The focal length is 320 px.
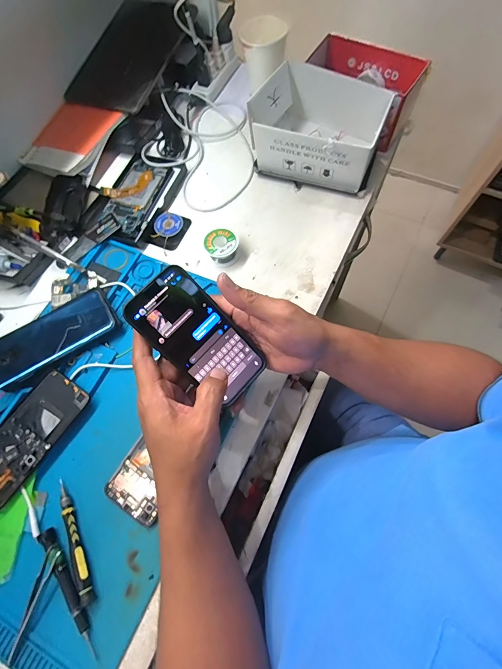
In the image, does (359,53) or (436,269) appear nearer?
(359,53)

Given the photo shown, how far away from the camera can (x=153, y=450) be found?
0.286m

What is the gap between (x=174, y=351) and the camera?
322 millimetres

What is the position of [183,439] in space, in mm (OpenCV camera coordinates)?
(-58, 90, 275)

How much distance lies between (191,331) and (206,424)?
0.324 feet

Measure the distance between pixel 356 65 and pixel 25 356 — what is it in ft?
2.297

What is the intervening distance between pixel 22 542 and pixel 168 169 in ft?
1.864

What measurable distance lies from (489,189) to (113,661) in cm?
129.9

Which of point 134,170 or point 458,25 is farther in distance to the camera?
point 458,25

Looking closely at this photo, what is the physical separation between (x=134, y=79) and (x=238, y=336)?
71.0 centimetres

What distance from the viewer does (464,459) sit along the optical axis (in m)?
0.251

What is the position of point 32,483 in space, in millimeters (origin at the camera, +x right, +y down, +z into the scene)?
(-259, 176, 381)

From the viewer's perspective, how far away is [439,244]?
1.210m

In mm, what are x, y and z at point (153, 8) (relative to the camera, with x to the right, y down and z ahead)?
(-192, -641, 632)

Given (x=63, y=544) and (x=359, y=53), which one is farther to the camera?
(x=359, y=53)

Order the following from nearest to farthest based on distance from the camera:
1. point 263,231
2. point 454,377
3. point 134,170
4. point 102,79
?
point 454,377, point 263,231, point 134,170, point 102,79

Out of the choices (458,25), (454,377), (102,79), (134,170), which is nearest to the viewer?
(454,377)

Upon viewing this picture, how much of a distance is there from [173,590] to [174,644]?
0.039 m

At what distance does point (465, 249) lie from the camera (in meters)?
1.181

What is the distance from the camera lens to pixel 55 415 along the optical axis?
403 millimetres

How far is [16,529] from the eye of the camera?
0.369 m

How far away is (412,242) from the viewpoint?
131.9 centimetres

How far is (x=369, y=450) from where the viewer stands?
35.5 centimetres
